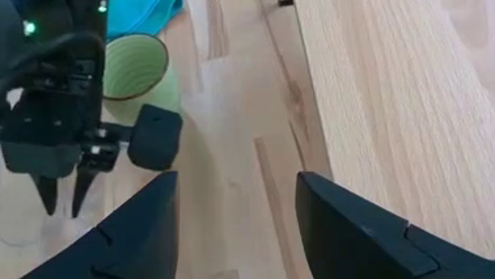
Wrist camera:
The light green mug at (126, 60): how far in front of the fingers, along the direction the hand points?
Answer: Roughly 14.1 in.
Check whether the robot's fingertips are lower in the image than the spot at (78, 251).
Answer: No.
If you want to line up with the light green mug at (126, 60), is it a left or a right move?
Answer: Left.
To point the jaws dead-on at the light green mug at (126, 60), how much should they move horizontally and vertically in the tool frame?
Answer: 3.9 in left and 1.9 in down.
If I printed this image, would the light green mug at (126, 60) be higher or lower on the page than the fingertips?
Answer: Higher.
